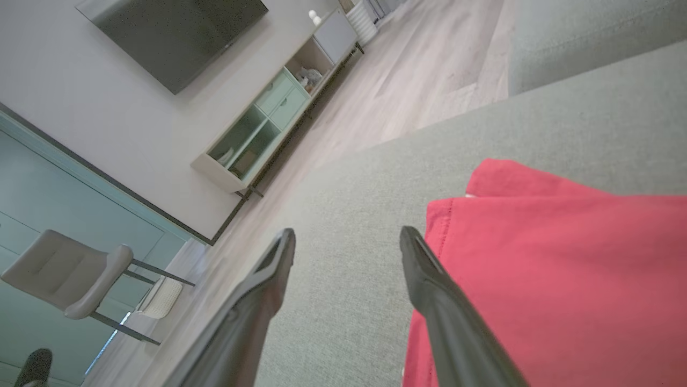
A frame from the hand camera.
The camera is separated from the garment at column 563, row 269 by 4.4 in.
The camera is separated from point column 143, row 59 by 66.6 in.
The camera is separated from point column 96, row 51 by 62.4 in.
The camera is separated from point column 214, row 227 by 80.5 in.
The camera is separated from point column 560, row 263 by 4.5 in.
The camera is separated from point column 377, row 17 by 127.0 in.
